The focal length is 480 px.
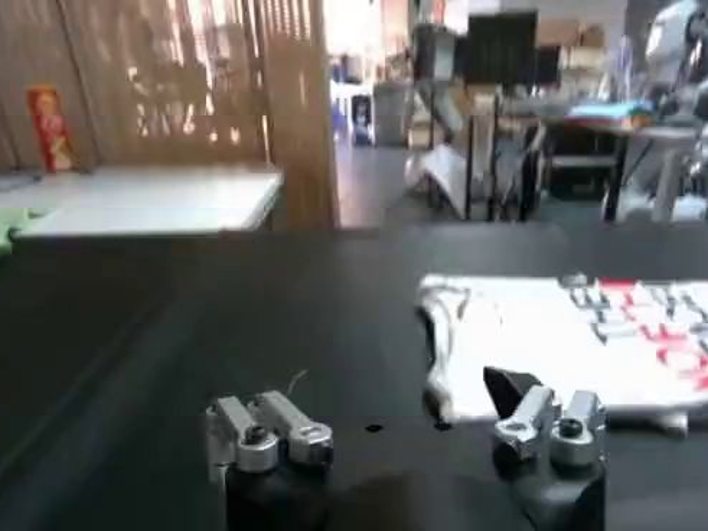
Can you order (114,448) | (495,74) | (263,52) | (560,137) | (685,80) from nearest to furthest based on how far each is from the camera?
(114,448) < (263,52) < (495,74) < (685,80) < (560,137)

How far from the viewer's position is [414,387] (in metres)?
0.378

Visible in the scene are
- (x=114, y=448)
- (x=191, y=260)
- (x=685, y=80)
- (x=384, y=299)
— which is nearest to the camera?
(x=114, y=448)

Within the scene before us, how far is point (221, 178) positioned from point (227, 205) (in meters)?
0.271

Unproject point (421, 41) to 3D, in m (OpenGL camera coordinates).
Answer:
(0.485, 1.591, -3.348)

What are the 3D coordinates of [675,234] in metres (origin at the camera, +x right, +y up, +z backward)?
(0.457, 0.044, -0.651)

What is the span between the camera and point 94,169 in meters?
1.374

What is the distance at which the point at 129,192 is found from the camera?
108.8 centimetres

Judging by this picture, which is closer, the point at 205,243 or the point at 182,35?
the point at 205,243

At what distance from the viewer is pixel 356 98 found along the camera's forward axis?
21.602ft

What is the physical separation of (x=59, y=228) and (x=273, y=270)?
0.464 meters

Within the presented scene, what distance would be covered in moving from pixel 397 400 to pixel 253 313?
20.5 centimetres

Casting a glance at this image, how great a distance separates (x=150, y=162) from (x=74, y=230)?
656 millimetres

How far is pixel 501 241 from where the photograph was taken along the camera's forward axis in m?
0.666

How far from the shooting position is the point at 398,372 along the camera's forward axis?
15.65 inches

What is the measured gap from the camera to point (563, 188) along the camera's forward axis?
432.0 cm

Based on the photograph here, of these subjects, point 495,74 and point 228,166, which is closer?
point 228,166

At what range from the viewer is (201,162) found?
140.1 cm

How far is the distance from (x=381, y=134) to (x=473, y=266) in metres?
6.228

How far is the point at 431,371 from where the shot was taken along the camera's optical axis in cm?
38.8

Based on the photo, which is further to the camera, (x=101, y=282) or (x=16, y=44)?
(x=16, y=44)

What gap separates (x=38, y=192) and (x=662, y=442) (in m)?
1.249

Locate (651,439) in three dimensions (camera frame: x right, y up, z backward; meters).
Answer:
(0.200, -0.117, -0.308)
